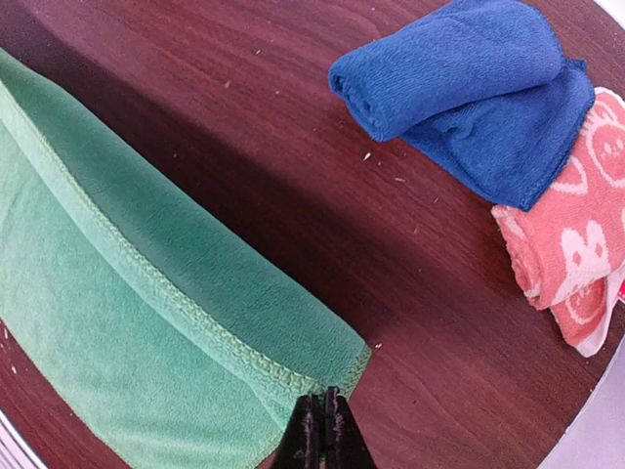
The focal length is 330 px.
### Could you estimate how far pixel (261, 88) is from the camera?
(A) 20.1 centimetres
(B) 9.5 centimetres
A

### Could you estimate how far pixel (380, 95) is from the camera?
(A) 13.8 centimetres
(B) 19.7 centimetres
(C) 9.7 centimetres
A

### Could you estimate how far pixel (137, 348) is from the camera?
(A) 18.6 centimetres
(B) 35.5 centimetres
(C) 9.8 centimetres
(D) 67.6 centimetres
A

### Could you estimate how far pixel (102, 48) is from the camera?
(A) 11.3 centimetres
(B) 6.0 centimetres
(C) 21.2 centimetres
C

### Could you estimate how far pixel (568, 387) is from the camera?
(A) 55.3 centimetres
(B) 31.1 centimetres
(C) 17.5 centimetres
C

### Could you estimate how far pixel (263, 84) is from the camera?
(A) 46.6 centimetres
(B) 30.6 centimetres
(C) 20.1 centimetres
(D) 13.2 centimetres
C

